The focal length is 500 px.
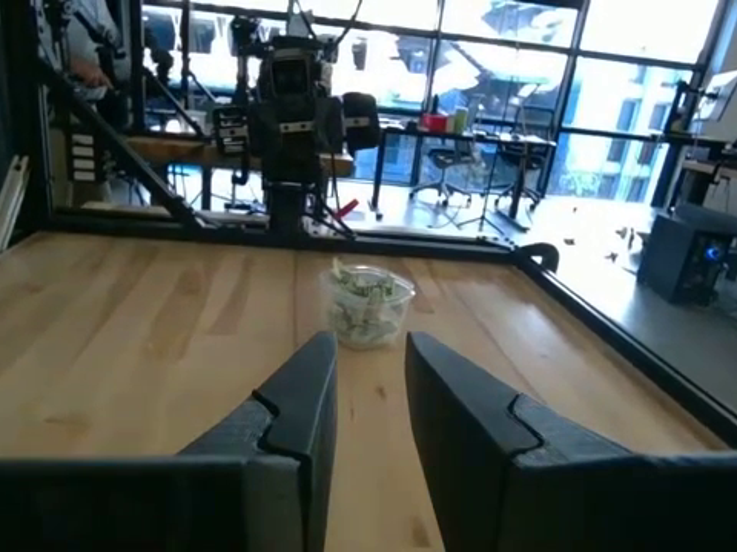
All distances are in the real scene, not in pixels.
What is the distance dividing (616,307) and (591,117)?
235.0cm

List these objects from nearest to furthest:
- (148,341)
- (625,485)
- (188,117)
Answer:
(625,485), (148,341), (188,117)

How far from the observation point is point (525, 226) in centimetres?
425.2

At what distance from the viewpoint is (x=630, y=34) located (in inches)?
178.41

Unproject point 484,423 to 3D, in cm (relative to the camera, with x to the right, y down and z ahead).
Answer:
(1.6, 2.0, 6.9)

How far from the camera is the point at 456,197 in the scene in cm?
465.0

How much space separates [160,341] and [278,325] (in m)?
0.118

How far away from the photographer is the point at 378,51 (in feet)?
14.426

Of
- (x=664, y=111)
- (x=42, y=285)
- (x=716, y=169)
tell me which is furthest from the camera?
(x=664, y=111)

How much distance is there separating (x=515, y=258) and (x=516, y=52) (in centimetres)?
430.0

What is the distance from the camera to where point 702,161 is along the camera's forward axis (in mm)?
3513

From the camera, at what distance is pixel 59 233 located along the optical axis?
68.9cm

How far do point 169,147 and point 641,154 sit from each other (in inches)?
179.19

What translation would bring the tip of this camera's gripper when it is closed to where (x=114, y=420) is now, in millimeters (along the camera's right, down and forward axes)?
(-185, 86, 235)

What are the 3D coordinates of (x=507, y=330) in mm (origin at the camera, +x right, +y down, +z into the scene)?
(156, 62, 577)

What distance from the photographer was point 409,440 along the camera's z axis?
1.224 ft

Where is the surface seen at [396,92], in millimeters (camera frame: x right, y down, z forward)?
(246, -1645, 4495)

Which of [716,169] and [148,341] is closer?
[148,341]

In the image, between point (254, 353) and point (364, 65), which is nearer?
point (254, 353)

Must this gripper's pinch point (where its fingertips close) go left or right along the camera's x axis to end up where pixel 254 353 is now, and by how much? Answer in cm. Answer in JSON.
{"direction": "left", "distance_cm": 10.9}

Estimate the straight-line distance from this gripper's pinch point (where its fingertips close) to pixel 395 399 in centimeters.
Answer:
32.2

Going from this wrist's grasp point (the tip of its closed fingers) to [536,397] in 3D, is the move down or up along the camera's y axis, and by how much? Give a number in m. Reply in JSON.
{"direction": "down", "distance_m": 0.090}

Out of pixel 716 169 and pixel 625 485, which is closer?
pixel 625 485

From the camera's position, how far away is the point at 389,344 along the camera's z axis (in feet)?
1.668

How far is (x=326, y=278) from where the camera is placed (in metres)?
0.514

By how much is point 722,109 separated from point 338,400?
4.281 m

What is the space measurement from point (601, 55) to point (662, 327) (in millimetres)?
2828
